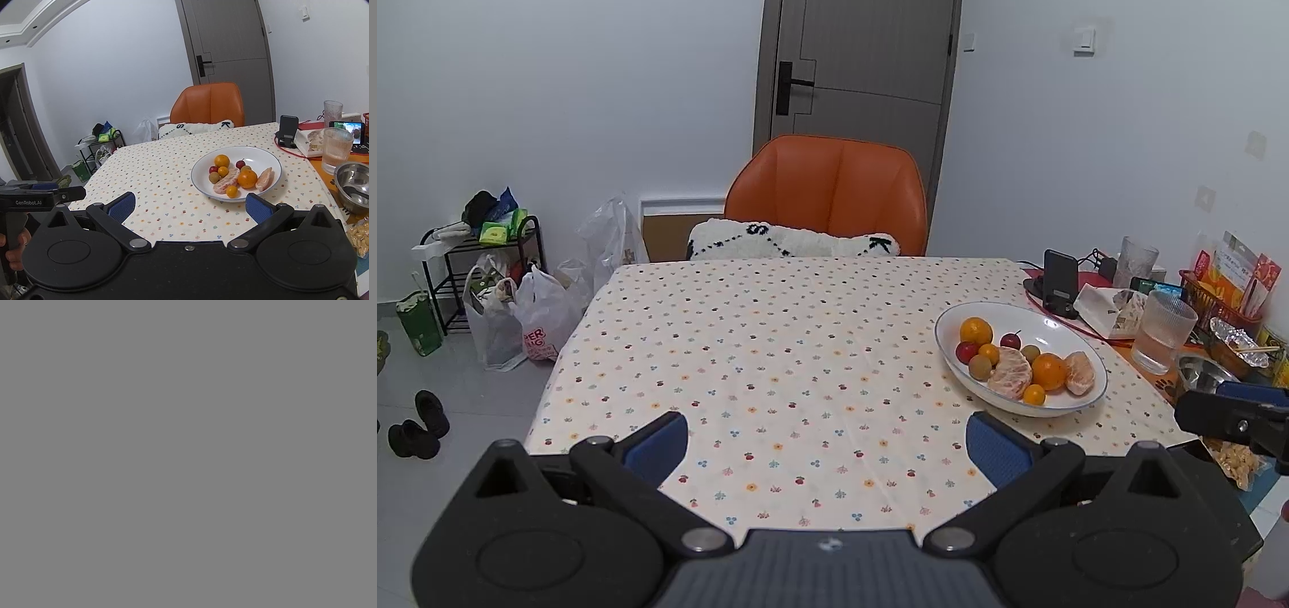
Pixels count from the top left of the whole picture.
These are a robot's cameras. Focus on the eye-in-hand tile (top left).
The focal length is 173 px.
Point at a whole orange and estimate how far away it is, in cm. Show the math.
Pixel: (247, 179)
Edge pixels: (243, 188), (252, 170)
Apparent size = √((252 - 243)² + (188 - 170)²) = 20 px
Real size ≈ 4.2 cm
Depth = focal length × real size / apparent size = 173 × 4.2 / 20 = 36.3 cm
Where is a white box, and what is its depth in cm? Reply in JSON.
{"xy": [308, 142], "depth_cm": 37.4}
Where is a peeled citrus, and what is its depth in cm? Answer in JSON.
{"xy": [227, 180], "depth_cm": 36.6}
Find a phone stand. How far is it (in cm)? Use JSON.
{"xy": [287, 134], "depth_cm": 48.1}
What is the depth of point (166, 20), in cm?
142.1
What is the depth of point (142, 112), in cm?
192.8
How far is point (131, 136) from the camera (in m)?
2.082
